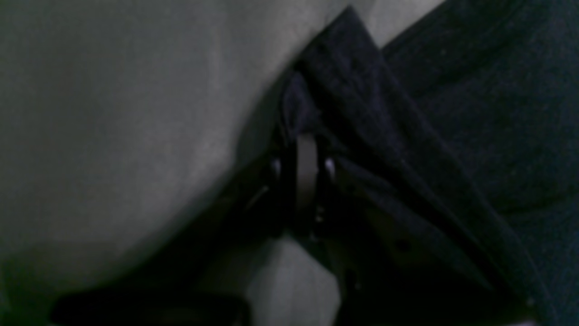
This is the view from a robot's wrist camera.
the dark fabric near <362, 136> observed depth:
12 cm
lens-to-point at <541, 179> distance:
16 cm
the point at <483, 215> vs the point at <162, 127> farther:
the point at <483, 215>
depth to the point at <370, 48>:
13 cm
sensor-to-point at <385, 70> distance:
13 cm
the point at <220, 75> depth (from camera):
11 cm
